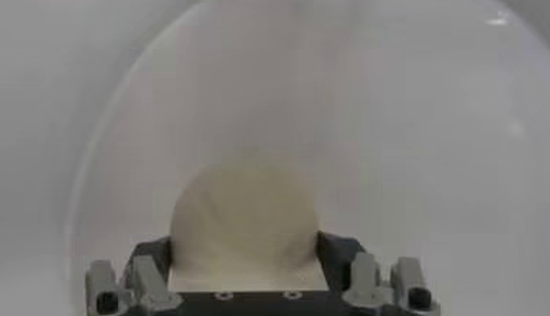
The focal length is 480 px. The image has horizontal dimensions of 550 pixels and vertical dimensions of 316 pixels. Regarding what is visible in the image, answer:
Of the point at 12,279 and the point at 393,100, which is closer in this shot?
the point at 12,279

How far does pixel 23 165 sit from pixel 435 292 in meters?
0.261

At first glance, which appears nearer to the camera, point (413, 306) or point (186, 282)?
point (413, 306)

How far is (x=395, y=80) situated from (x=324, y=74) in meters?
0.045

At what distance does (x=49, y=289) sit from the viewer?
0.847ft

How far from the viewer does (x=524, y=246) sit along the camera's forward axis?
0.326 metres

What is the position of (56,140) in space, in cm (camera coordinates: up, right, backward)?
(1.0, -12.2, -25.5)

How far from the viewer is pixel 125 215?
256 mm

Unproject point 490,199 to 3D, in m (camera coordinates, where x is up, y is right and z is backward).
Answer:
(-0.026, 0.136, -0.321)

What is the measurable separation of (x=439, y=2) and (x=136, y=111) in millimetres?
186

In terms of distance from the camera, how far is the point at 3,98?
0.807ft

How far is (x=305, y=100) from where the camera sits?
286mm

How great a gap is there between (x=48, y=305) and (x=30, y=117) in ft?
0.344

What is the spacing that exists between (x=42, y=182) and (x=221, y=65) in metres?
0.119

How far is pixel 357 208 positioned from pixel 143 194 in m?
0.131

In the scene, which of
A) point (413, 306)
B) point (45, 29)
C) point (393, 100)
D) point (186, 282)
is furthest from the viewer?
point (393, 100)

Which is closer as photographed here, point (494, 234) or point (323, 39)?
point (323, 39)

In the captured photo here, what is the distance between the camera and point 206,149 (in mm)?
271

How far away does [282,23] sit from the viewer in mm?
265

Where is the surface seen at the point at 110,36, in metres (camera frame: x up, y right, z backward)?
(0.069, -0.094, -0.260)

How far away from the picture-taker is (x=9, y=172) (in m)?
0.249

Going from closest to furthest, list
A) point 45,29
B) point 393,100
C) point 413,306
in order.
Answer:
point 413,306
point 45,29
point 393,100

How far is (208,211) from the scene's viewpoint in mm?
230
